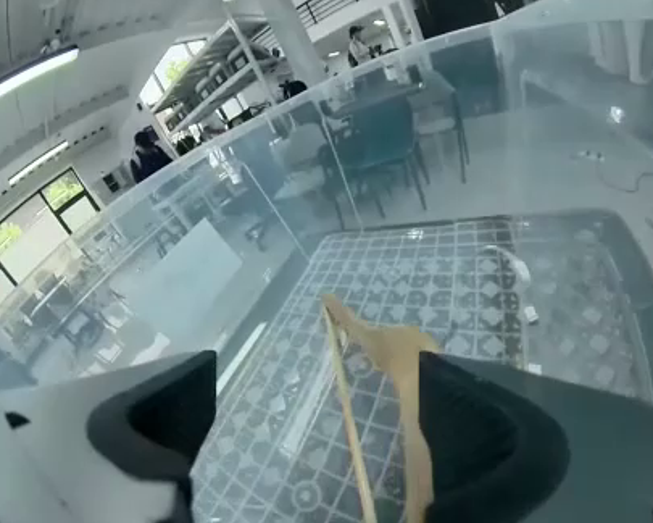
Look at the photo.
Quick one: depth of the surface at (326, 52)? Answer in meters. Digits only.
6.72
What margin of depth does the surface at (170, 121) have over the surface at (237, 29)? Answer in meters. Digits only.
1.14
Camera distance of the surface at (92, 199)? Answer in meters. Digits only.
4.20
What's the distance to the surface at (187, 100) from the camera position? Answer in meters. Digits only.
2.23
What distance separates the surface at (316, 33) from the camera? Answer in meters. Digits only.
5.53
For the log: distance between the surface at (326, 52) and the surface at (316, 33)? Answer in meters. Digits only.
1.29
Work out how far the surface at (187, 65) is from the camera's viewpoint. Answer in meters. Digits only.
1.78
